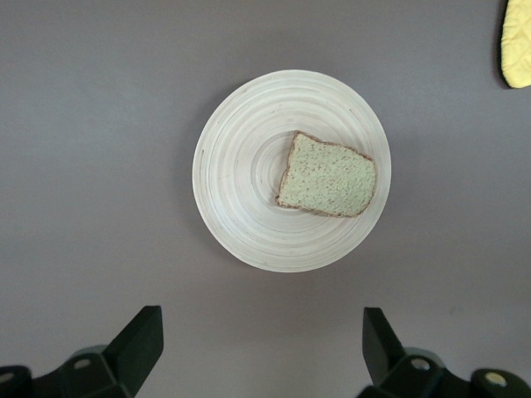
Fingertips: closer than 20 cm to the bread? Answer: Nope.
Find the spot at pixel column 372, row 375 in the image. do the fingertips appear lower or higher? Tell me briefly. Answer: In the image, the fingertips appear higher than the spot at pixel column 372, row 375.
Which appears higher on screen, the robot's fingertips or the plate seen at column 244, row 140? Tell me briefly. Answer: The plate seen at column 244, row 140 is higher in the photo.
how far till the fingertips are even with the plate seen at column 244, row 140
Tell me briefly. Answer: 35.0 cm or so.
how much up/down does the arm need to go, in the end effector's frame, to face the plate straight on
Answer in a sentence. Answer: Offset is 11.9 cm up.
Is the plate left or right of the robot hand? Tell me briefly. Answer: Hmm, left.
